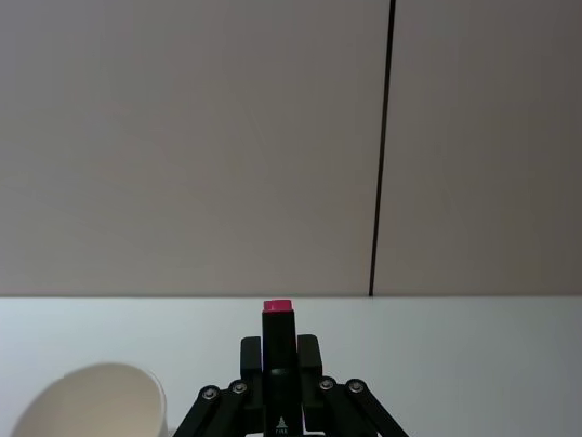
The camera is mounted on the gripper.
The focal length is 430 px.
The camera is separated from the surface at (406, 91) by 33.9 cm.
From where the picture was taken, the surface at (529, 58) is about 32.1 cm away.
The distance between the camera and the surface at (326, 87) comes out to 33.8 cm.
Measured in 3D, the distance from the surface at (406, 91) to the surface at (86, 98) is 26.2 cm.
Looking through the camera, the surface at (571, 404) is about 33.9 cm away.
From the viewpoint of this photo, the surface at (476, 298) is 42.4 cm away.
